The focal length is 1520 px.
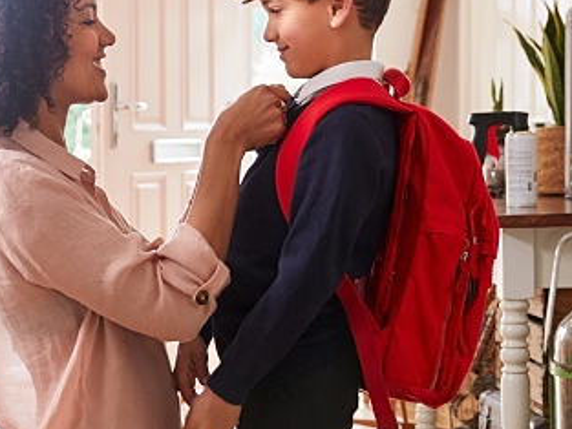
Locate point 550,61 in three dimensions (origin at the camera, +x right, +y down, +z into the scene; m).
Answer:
(0.73, -0.42, 4.24)

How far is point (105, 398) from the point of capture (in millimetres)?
1594

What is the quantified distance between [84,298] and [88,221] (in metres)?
0.08

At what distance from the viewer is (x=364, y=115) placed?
183cm

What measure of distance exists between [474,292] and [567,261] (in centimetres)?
150

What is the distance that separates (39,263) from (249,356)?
0.32 meters

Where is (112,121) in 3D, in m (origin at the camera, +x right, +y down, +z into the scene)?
(-0.69, -0.37, 5.97)

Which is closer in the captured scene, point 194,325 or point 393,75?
point 194,325

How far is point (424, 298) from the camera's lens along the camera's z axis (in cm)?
187

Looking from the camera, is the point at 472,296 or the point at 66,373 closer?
the point at 66,373

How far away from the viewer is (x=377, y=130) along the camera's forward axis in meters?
1.84

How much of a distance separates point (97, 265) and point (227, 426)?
1.01 feet

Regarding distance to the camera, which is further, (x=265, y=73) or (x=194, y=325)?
(x=265, y=73)

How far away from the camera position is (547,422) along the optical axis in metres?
3.54

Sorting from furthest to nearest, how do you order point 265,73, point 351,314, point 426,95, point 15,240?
point 265,73 → point 426,95 → point 351,314 → point 15,240

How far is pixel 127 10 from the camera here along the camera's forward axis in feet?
19.7

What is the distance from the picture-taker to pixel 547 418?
358cm

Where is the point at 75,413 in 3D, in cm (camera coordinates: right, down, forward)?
(-22, 21, 158)

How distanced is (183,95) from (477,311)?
4.36m

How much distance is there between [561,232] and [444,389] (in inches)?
60.0

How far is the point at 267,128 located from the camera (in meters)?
1.81

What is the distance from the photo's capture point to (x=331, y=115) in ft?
5.96

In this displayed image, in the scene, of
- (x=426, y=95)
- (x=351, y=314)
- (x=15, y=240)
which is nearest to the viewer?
(x=15, y=240)
